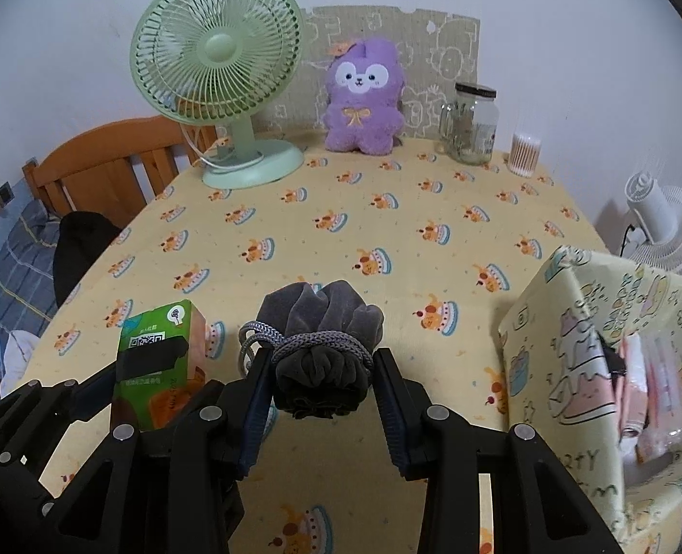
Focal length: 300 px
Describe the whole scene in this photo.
A black gripper holds a dark grey drawstring pouch above a table with a yellow patterned cover. A pale green fan, a purple plush toy, a glass jar and a container of cotton swabs stand toward the back, with a small green box at the left and a patterned storage bin at the right. A wooden chair is at the left, and another fan is partly visible at the right.
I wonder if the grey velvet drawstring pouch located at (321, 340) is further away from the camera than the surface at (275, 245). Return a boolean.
False
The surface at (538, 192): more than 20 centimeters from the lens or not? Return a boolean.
True
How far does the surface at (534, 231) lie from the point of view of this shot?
31.1 centimeters.
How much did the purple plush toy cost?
Can't tell from the photo.
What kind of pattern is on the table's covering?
Repeated small cartoon animal designs
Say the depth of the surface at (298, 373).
9.5 centimeters.
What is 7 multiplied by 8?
7 multiplied by 8 is 56.
